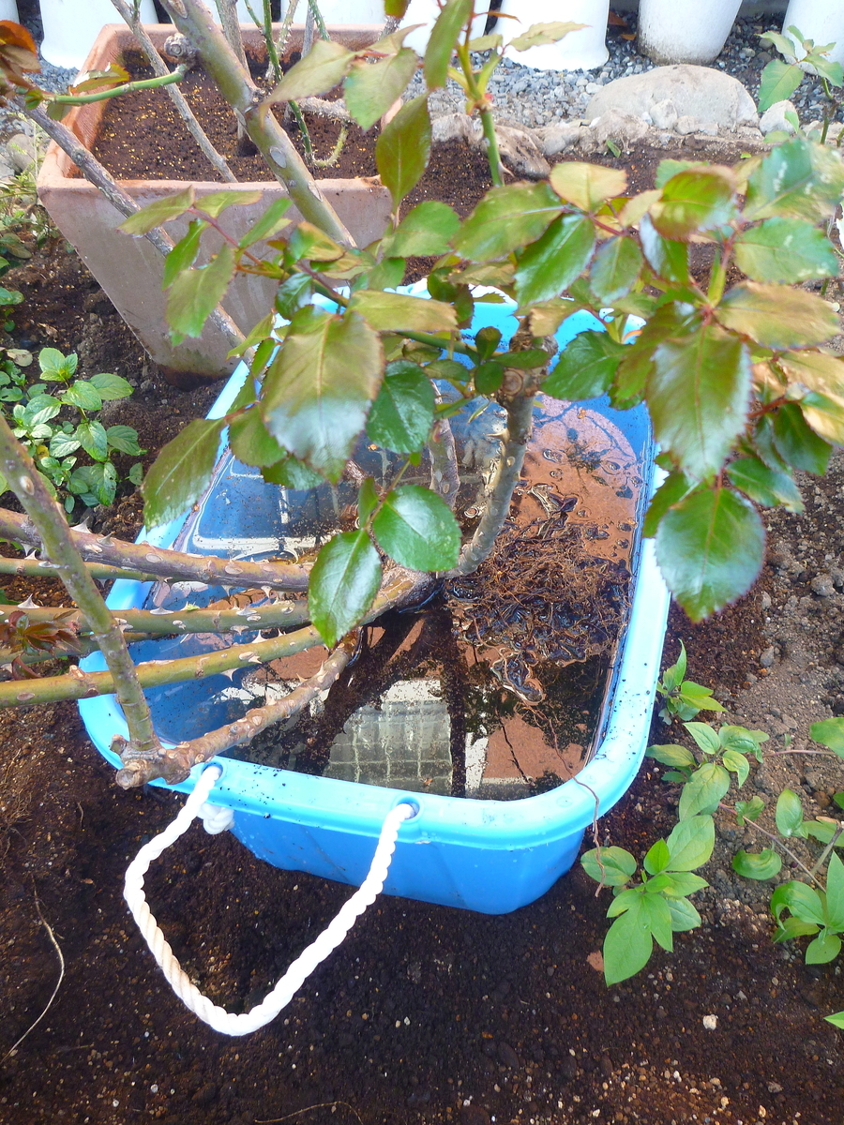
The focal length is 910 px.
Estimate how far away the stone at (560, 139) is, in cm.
152.2
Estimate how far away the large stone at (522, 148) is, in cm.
140.0
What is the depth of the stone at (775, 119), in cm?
187.0
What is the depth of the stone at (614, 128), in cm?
144.0
